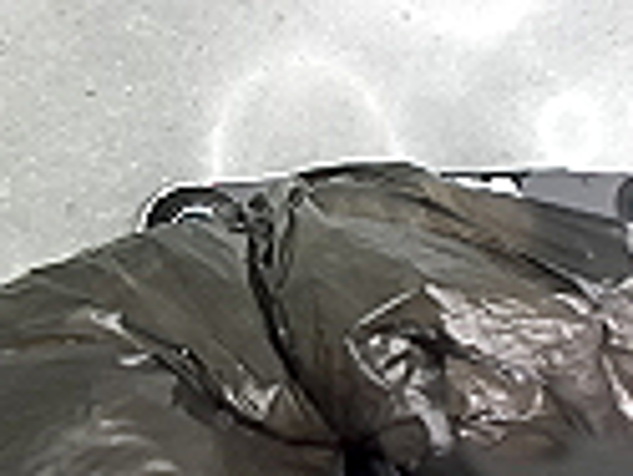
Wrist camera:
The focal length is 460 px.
Estimate how far from the lens the spot at pixel (220, 200) is. (Unit: centimeters) No need to be exact. Number only.
49
Please estimate how far the spot at pixel (220, 200) lies from the spot at pixel (68, 179). (Unit: centimeters) No need to be exact. Number only.
35
Could you estimate how far the spot at pixel (625, 129) is from the camera? (Unit: centimeters) No need to be exact. Number only.
99
